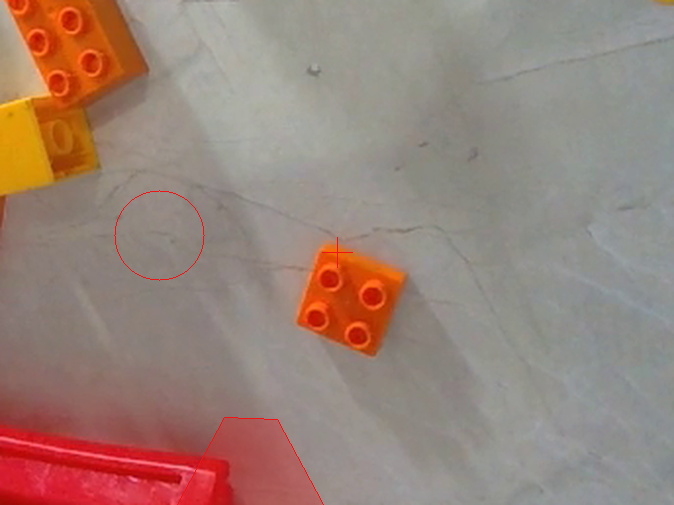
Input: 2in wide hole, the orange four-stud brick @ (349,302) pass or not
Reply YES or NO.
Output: YES
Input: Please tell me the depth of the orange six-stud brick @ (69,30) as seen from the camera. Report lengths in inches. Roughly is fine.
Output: Approximately 11in
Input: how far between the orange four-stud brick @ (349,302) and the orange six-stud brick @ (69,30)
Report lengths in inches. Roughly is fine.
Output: Approximately 5in
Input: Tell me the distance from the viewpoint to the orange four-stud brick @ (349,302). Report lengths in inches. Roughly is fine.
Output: Approximately 11in
